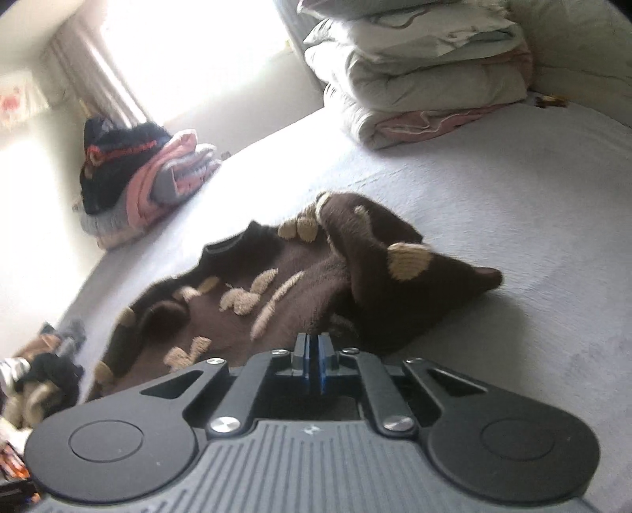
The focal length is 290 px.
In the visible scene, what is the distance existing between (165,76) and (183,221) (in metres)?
2.086

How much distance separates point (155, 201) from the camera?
1100mm

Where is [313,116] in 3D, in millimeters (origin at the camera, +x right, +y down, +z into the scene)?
(10, -724, 1273)

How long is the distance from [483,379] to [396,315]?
0.089 metres

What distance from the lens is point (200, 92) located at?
207.2 centimetres

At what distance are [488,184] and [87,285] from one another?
5.194 feet

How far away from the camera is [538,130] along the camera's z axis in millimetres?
368

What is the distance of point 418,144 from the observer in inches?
21.14

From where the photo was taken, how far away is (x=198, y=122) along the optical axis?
221.7 centimetres

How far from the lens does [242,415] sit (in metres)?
0.060

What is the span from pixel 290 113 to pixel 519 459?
2513 millimetres

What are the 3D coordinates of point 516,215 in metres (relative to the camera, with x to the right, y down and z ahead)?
(0.240, -0.062, 0.279)

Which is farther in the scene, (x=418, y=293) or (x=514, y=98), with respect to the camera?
(x=514, y=98)

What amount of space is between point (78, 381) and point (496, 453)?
750 mm

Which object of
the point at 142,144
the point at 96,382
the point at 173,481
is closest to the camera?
the point at 173,481

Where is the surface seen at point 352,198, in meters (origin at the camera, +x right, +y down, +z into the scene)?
(0.036, -0.061, 0.254)

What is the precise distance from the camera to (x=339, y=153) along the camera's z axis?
68.8 cm

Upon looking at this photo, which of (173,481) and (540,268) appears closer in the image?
(173,481)

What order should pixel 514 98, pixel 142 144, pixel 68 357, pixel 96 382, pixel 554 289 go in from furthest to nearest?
pixel 142 144, pixel 68 357, pixel 514 98, pixel 96 382, pixel 554 289

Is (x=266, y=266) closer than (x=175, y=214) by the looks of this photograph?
Yes

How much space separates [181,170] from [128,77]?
181.2 centimetres

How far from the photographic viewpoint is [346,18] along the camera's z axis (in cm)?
42.5

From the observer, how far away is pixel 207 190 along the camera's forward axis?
1.115m
